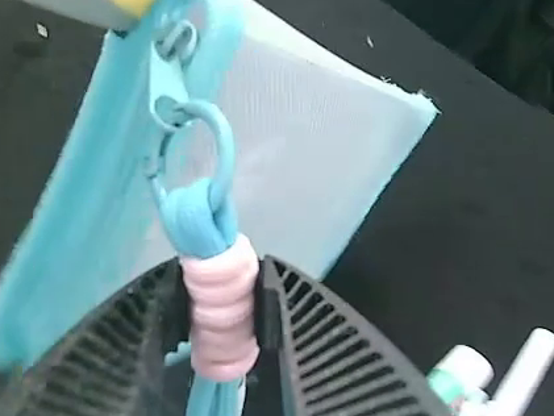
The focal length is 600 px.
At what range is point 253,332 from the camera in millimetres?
133

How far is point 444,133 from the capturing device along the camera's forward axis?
40.4 centimetres

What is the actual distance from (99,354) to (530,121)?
399 mm

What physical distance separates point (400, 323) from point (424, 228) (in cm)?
6.4

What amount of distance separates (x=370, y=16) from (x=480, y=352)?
257 millimetres

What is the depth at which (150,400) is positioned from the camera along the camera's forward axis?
0.312 feet

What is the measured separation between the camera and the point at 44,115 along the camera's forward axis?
337 mm

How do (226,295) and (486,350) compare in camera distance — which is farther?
(486,350)

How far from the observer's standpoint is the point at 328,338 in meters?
0.10

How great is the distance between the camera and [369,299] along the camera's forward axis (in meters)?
0.33

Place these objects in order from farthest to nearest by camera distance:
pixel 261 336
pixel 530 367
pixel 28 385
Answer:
pixel 530 367, pixel 261 336, pixel 28 385

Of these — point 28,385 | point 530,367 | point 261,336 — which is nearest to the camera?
point 28,385

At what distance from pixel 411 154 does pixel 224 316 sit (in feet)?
0.94

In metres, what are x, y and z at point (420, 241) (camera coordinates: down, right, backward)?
(0.019, 0.084, -0.355)

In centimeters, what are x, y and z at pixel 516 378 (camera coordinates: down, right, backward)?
(8.9, 12.5, -32.4)

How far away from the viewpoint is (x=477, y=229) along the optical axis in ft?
1.21

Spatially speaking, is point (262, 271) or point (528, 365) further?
point (528, 365)

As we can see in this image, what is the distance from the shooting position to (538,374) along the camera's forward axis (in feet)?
1.07

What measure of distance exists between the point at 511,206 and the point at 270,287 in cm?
30.3

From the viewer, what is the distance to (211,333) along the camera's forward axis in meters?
0.13

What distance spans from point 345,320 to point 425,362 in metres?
0.23

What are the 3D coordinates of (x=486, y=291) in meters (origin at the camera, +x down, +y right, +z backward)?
(0.047, 0.119, -0.348)

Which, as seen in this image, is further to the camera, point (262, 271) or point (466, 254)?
point (466, 254)
